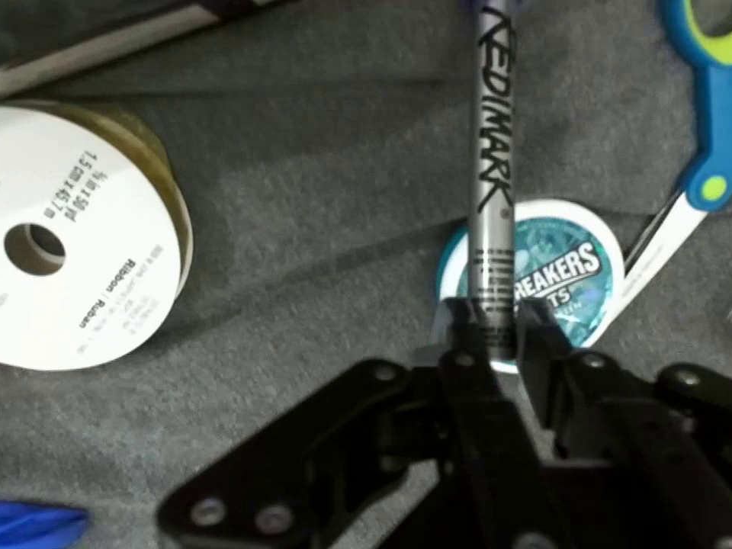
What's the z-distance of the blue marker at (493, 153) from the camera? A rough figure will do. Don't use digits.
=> seventeen centimetres
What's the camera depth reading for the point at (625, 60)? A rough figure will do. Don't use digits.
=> twenty-one centimetres
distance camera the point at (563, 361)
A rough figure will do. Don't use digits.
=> thirteen centimetres
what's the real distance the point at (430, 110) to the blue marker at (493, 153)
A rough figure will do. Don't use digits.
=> six centimetres
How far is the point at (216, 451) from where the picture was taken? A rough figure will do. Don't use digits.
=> twenty-seven centimetres
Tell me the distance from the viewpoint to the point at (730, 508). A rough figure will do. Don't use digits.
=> seven centimetres
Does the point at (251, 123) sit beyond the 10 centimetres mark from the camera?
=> yes
